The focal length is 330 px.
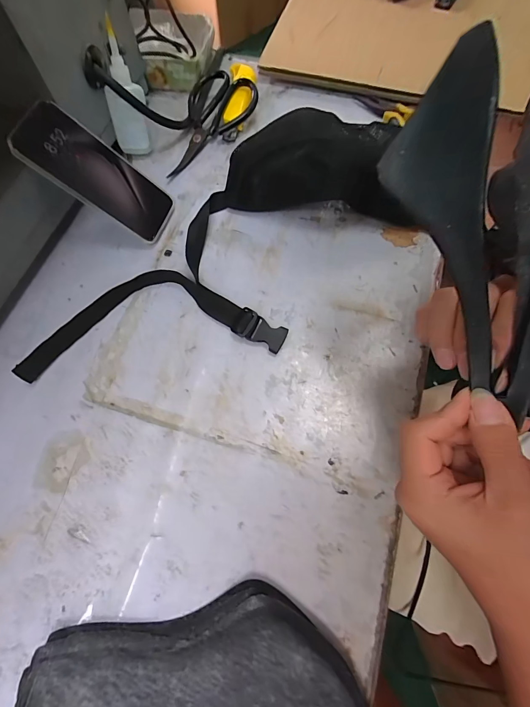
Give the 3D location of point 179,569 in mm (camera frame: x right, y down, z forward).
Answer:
(-76, 192, 294)

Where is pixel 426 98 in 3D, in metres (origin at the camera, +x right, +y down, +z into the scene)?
(0.101, -0.160, 0.213)

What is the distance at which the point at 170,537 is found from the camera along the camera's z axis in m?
0.303

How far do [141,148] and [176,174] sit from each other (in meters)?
0.071

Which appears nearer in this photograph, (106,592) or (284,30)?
(106,592)

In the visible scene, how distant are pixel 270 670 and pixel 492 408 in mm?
248

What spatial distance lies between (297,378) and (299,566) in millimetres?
173

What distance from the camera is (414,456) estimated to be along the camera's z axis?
20.5cm

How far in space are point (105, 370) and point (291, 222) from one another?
290 mm

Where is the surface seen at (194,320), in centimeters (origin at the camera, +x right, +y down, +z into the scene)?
(-8.1, -3.8, 38.4)

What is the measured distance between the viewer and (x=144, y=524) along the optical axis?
307mm

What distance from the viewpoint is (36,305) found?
39.5cm

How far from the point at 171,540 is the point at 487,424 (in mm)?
273

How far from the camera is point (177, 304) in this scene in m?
0.393

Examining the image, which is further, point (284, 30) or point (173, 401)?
point (284, 30)

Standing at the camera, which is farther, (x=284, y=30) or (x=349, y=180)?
(x=284, y=30)

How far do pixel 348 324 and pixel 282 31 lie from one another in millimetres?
557

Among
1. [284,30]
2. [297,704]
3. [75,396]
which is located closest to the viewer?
[297,704]

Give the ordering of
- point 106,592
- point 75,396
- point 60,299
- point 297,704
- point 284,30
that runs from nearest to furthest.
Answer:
point 297,704
point 106,592
point 75,396
point 60,299
point 284,30

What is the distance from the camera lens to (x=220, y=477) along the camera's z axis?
32.1 cm

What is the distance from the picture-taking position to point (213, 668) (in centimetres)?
24.9

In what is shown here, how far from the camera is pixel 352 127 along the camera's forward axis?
1.492ft

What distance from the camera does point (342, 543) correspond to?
29.7cm
